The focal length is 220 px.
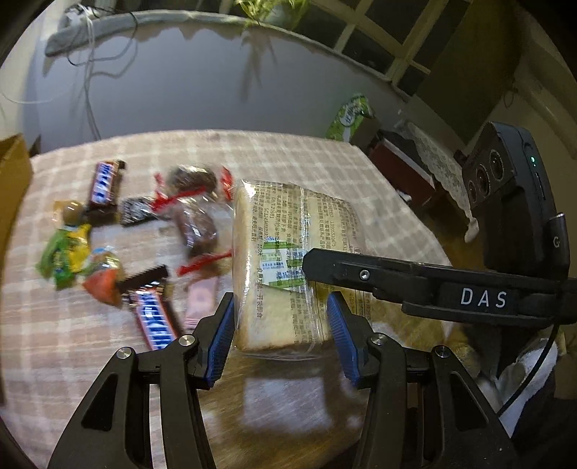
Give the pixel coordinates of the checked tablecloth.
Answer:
(90, 346)

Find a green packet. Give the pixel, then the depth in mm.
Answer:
(348, 117), 797 mm

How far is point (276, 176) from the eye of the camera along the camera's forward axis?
11.07 inches

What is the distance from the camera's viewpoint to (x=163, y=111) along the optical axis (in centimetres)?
52.8

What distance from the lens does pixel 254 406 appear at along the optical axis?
11.8 centimetres

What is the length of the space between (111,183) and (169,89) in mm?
532

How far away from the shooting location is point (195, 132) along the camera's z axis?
0.924ft

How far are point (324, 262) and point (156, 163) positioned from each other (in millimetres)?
224

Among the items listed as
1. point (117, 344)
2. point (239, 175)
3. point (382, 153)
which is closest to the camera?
point (117, 344)

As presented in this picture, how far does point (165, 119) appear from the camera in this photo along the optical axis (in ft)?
1.822

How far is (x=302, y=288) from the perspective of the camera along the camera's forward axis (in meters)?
0.123

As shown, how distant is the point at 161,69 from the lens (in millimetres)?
419

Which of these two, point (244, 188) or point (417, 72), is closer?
point (244, 188)

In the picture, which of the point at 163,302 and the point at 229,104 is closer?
the point at 163,302

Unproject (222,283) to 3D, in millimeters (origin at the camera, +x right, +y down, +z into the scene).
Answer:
(-53, 39, 170)

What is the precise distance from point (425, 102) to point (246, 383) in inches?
54.15

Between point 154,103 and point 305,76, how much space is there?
1.691ft

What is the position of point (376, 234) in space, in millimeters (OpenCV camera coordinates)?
(119, -1, 287)

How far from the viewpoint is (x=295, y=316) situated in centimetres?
11.5
